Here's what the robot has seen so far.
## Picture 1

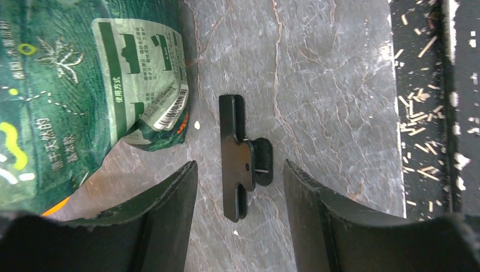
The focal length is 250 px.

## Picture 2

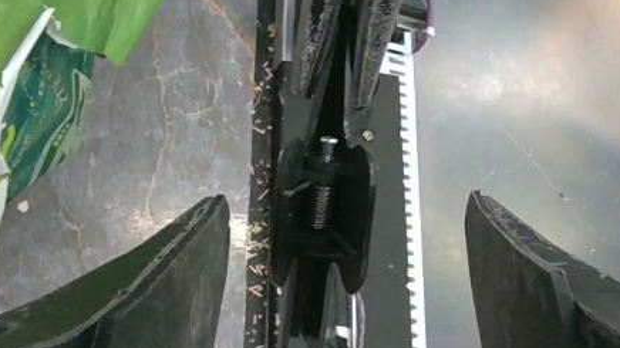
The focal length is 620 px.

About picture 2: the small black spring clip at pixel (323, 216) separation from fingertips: 7 millimetres
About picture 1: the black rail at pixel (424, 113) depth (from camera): 134 millimetres
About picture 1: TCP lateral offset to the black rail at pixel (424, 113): right by 102 millimetres
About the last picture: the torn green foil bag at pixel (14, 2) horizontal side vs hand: left
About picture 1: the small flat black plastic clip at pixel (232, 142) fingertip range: 40 millimetres
